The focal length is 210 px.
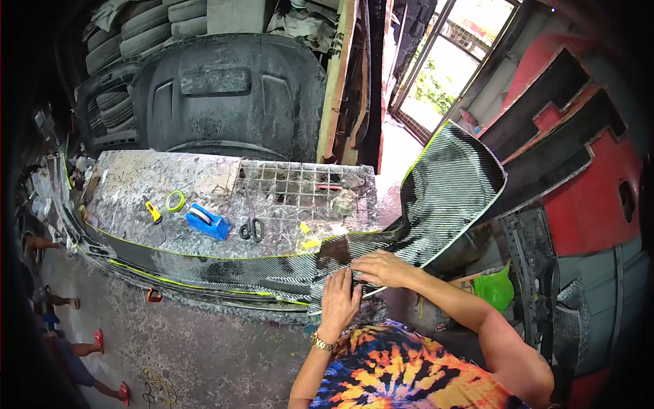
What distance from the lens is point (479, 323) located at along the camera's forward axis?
0.304 meters

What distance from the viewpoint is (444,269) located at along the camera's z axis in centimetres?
151.7

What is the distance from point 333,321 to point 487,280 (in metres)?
1.067

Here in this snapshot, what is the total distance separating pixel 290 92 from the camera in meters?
1.242

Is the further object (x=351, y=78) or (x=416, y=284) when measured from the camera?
(x=351, y=78)

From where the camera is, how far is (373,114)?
1441mm

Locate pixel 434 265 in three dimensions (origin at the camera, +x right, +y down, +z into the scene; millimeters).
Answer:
(841, 534, 1608)

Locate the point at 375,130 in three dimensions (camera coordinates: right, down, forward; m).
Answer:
(0.305, -0.574, 1.556)

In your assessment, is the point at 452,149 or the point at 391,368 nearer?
the point at 391,368

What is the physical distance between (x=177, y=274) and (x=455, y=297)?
2.584ft

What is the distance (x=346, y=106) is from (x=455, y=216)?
1359 mm

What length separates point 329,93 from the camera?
1.185m

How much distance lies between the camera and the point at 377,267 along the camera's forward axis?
439 mm

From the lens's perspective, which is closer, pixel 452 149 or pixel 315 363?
pixel 315 363

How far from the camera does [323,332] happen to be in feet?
1.312

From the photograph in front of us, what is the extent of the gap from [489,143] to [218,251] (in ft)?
5.043

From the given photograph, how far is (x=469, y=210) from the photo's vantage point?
455 mm

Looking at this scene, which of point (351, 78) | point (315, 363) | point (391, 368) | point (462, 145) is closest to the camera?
point (391, 368)

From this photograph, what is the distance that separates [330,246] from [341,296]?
140 mm

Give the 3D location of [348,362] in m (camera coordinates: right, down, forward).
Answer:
(0.025, 0.345, 0.356)

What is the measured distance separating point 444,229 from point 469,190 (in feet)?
0.385

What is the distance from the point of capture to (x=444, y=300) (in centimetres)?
36.1

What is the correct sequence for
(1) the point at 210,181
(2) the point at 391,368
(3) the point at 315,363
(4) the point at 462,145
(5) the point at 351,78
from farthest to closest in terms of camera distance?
1. (5) the point at 351,78
2. (1) the point at 210,181
3. (4) the point at 462,145
4. (3) the point at 315,363
5. (2) the point at 391,368
